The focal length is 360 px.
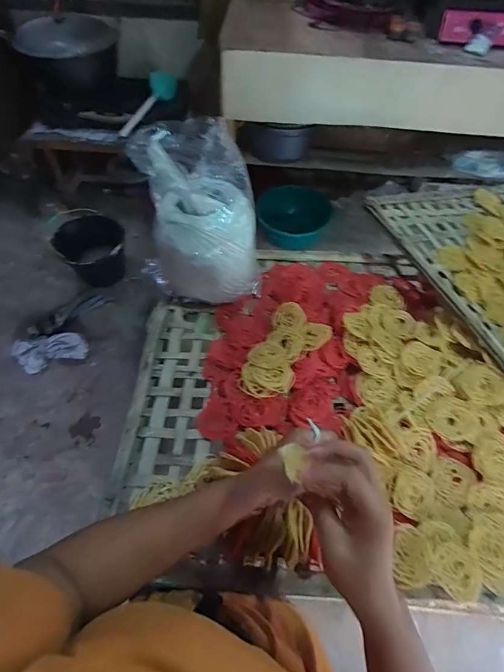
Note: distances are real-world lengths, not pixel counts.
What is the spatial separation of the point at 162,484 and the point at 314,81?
5.673 ft

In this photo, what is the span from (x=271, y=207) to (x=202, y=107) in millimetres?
769

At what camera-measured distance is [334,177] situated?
6.604 ft

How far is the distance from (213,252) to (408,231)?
413 mm

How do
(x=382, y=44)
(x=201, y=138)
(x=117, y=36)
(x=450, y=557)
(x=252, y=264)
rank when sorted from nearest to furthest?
1. (x=450, y=557)
2. (x=201, y=138)
3. (x=252, y=264)
4. (x=382, y=44)
5. (x=117, y=36)

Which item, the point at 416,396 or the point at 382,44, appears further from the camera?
the point at 382,44

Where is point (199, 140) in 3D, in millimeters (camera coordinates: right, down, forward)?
(-83, -314, 562)

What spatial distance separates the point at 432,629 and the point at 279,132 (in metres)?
2.025

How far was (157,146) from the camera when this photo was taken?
0.529 metres

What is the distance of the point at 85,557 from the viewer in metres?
0.370

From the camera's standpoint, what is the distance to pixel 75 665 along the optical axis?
238mm

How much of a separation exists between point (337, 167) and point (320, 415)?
1.802m

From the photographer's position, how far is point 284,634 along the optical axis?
1.445 feet

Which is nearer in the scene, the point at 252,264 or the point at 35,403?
the point at 252,264

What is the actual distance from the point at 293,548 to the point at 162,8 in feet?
7.525

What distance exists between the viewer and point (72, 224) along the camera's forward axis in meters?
1.834

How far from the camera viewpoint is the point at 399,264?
30.22 inches

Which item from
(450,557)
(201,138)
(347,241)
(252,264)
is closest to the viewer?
(450,557)

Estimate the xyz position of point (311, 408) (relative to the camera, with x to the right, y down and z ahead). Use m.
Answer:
(0.097, 0.115, 0.590)

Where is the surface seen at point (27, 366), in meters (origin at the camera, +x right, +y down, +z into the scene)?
(-1.000, 0.131, 1.653)

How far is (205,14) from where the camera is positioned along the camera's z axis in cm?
176.5

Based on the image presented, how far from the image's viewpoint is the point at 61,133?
1833mm
